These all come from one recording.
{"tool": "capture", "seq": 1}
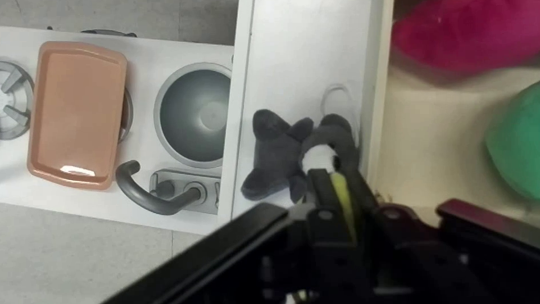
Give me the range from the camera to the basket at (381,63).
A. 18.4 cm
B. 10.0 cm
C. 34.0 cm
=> A
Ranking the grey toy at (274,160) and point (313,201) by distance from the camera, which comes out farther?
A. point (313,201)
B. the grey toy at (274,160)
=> B
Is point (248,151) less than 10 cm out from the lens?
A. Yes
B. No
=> B
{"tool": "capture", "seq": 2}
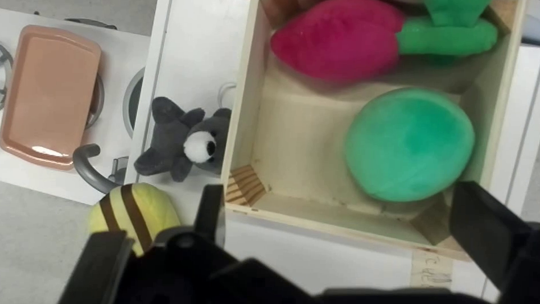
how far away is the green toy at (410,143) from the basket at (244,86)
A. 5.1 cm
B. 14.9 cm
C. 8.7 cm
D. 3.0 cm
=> C
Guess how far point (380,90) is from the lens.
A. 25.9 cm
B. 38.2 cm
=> A
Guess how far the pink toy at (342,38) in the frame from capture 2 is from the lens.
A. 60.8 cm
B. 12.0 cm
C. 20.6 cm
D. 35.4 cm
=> C
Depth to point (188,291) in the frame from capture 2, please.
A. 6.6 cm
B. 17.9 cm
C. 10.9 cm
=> C
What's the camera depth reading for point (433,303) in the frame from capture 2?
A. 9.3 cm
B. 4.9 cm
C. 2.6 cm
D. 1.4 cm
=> A
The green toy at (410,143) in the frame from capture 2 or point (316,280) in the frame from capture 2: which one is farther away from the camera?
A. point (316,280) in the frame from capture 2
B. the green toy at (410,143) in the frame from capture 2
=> A
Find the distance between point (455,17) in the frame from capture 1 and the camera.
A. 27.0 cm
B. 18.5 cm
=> B
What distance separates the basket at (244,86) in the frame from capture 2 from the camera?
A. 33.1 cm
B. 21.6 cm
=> B
